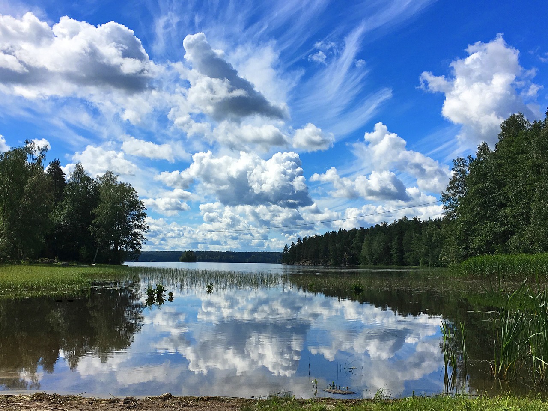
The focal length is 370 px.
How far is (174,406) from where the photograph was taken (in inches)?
225

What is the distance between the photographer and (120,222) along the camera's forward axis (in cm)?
5953

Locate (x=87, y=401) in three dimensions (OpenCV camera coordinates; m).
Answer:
(-2.91, 3.07, 5.79)

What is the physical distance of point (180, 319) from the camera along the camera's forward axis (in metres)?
14.7

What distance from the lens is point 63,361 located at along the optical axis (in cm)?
859

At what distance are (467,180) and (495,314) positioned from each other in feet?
117

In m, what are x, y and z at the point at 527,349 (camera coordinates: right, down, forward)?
(6.38, 3.63, 9.31)

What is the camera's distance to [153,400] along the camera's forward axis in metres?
5.95

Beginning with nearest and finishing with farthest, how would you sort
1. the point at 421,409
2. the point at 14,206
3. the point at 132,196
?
the point at 421,409, the point at 14,206, the point at 132,196

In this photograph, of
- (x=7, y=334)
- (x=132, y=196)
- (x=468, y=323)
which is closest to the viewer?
(x=7, y=334)

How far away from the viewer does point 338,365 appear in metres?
8.61

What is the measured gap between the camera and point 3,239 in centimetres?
4088

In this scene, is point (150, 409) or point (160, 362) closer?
point (150, 409)

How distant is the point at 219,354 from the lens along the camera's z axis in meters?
9.36

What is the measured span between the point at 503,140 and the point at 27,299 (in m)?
51.3

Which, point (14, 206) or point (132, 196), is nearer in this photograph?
point (14, 206)

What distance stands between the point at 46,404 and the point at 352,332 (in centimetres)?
916

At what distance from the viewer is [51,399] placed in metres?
5.77

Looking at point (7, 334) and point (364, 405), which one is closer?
point (364, 405)

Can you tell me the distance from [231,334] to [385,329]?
5.35m

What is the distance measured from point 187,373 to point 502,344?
21.1 feet

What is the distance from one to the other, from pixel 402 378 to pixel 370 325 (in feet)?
18.9

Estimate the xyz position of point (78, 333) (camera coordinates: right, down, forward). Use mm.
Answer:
(-6116, 4003, 11547)
